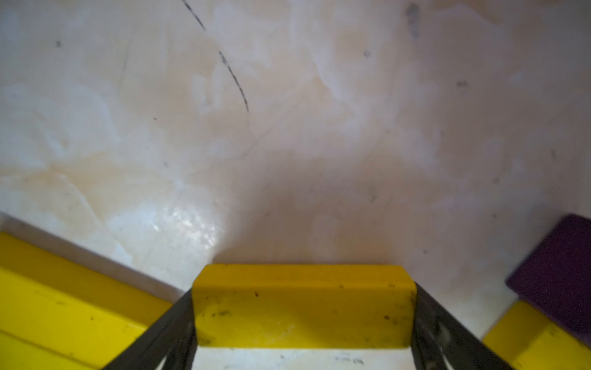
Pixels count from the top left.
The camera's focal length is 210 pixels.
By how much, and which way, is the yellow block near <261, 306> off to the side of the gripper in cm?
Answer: left: 1.4 cm
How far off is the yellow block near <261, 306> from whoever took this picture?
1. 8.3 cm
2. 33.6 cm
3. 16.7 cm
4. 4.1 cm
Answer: 1. 8.3 cm
